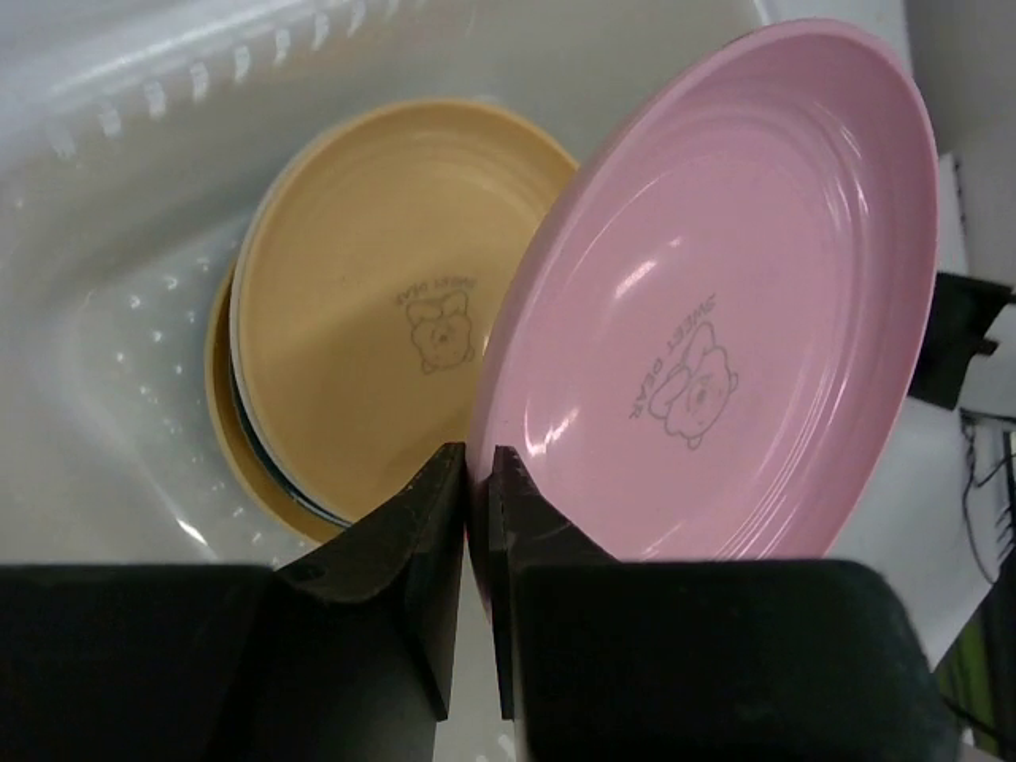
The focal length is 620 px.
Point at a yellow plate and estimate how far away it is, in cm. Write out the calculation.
Location: (386, 245)
Edges: (295, 483), (452, 102)
Apparent size = √((452 - 295)² + (483 - 102)²) = 412 px
Real size ≈ 17.2 cm
Distance from the camera = focal length · real size / apparent size = 620 · 17.2 / 412 = 25.9 cm
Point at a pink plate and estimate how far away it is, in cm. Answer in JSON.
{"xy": [704, 348], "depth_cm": 18.9}
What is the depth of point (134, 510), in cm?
28.4
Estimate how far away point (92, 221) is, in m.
0.260
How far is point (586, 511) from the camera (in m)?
0.180
